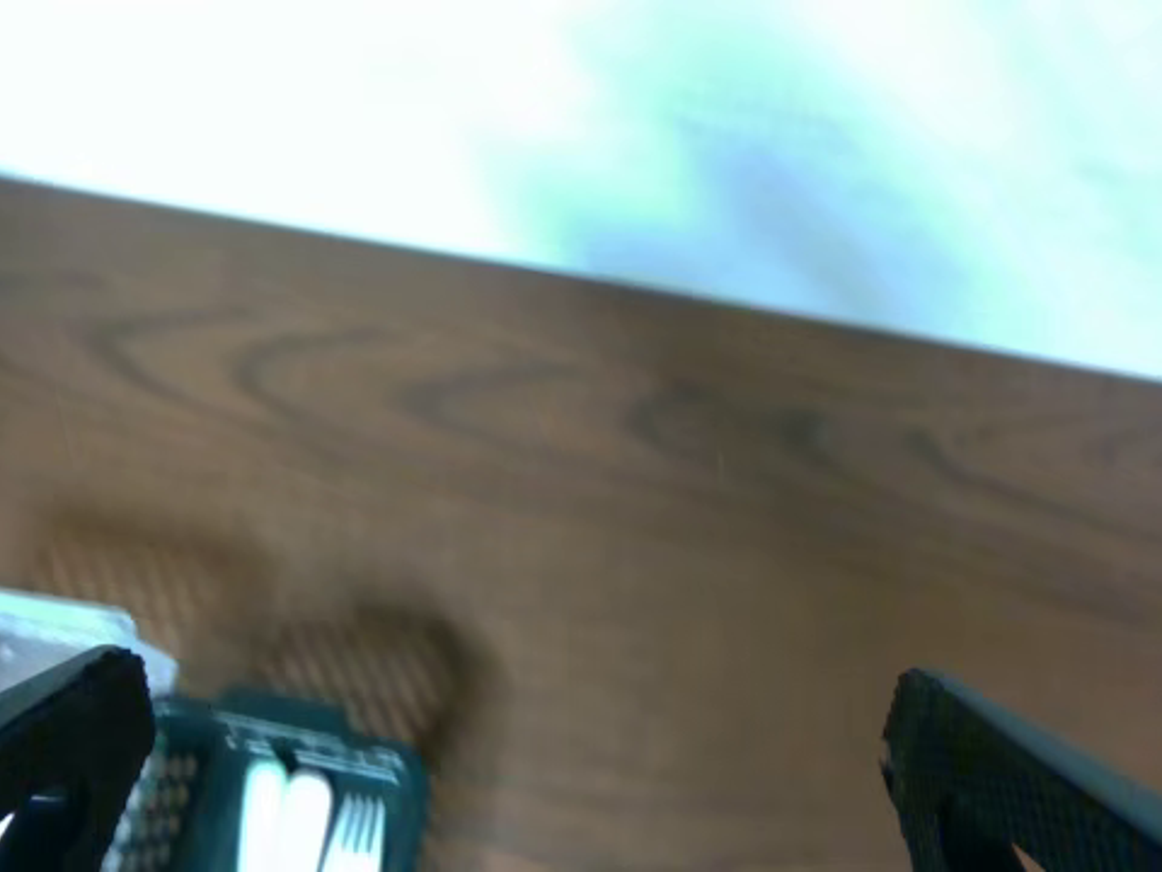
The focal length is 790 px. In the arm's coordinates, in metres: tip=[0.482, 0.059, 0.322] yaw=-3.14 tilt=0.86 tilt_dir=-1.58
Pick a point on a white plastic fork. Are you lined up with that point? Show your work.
White plastic fork: at (359, 832)
Going straight down, the gripper lands at: (506, 775)
Error right in the image: about -0.071 m
Error up in the image: about -0.026 m
Image right, in the arm's axes = (cos(yaw), sin(yaw)) = (cos(-3.14), sin(-3.14)) = (-1.000, -0.002)
Image up, in the arm's axes = (-sin(yaw), cos(yaw)) = (0.002, -1.000)
Move = error right * image right + error up * image up = -0.071 * (-1.000, -0.002) + (-0.026) * (0.002, -1.000) = (0.071, 0.026) m
Target = tip + move = (0.482, 0.059) + (0.071, 0.026) = (0.553, 0.085) m
Distance to move = sqrt(0.071^2 + 0.026^2) = 0.076 m
Lined up (within 0.02 m)? 0.076 >= 0.02, so no
